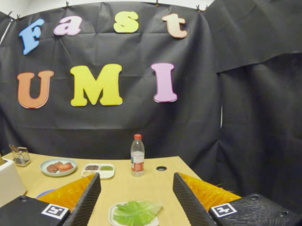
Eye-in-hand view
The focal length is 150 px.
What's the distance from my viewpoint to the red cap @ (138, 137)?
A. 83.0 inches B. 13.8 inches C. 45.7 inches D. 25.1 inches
D

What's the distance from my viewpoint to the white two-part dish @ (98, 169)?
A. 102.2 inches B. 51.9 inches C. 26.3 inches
C

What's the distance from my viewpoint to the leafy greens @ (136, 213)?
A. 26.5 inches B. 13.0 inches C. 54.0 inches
B

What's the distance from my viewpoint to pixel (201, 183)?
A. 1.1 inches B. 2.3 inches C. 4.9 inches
C

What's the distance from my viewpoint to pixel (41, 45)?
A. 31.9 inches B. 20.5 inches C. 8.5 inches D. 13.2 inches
A

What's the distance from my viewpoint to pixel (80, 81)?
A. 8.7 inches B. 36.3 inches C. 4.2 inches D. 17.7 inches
B

